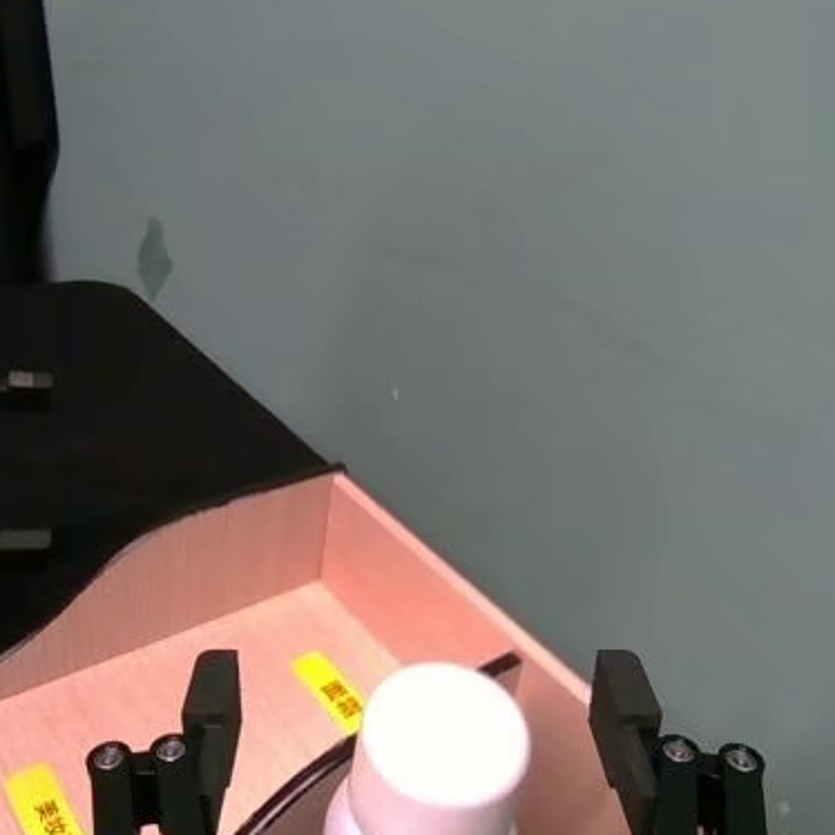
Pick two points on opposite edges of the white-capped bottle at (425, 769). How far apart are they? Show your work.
Real size: about 3.4 cm
Endpoints: (352, 758), (522, 784)
Size in pixels = sqrt((522 - 352)^2 + (784 - 758)^2) = 172 px
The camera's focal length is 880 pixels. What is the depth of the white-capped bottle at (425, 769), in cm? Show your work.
Distance = focal length * real size / size in pixels = 880 * 3.4 / 172 = 17.4 cm
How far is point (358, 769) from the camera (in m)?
0.181
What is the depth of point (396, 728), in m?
0.178
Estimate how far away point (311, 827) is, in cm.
24.3
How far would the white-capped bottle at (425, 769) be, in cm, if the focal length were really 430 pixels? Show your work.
Distance = focal length * real size / size in pixels = 430 * 3.4 / 172 = 8.5 cm
